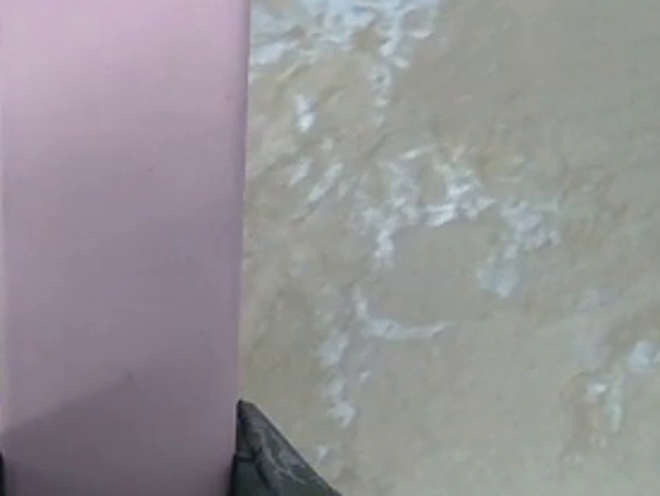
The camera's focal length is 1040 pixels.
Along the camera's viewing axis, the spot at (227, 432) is 5 in out.
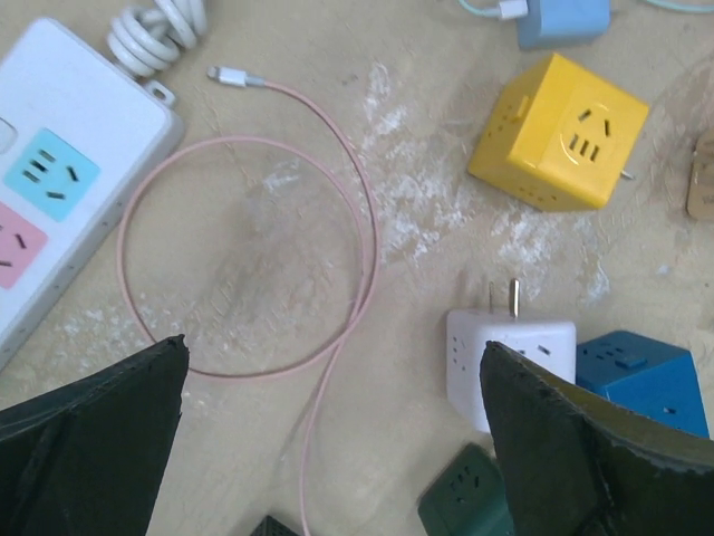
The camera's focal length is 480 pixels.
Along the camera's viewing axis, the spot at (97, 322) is 11 in out.
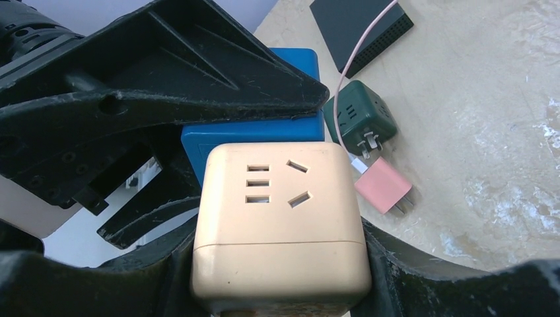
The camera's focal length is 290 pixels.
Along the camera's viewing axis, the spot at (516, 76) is 10 in out.
